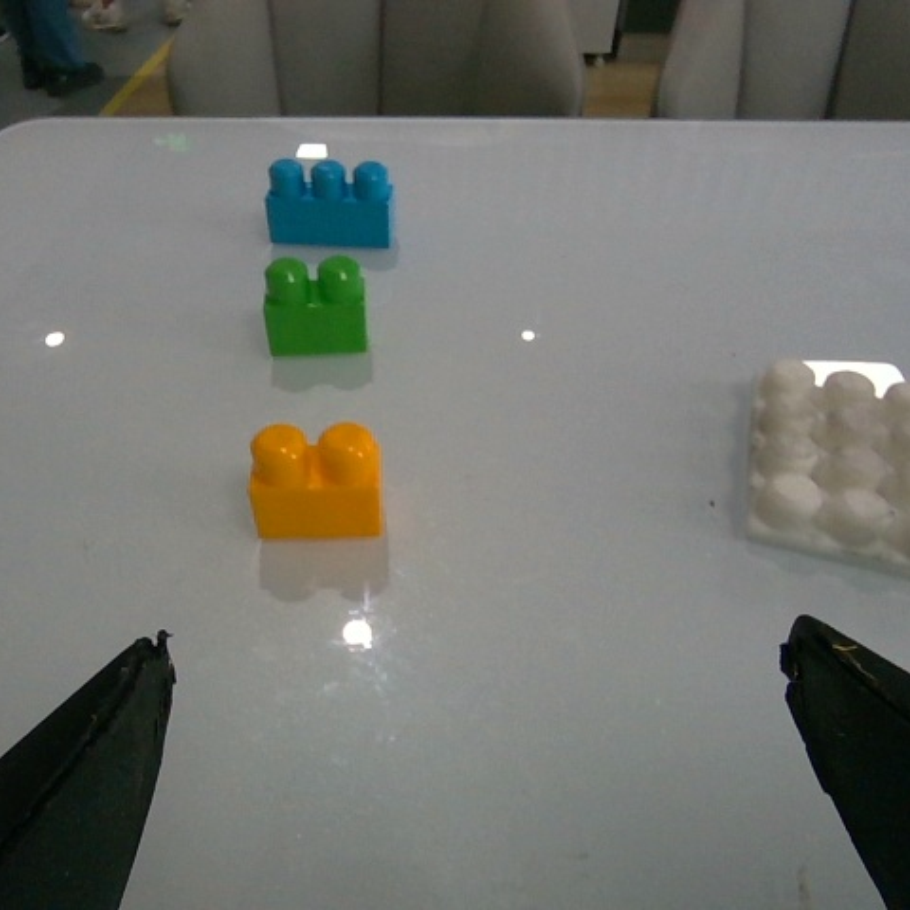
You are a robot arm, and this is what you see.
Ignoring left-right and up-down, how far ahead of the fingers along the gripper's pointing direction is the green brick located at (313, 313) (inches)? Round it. 15 inches
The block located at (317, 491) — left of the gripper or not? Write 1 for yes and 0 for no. 1
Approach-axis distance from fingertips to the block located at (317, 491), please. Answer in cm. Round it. 23 centimetres
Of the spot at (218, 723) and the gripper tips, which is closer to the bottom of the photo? the spot at (218, 723)
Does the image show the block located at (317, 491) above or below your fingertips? above
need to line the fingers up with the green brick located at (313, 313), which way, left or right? left
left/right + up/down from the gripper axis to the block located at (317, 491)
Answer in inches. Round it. 2 inches left / 5 inches down
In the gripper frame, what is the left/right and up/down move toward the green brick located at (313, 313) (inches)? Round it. 2 inches left / 3 inches down
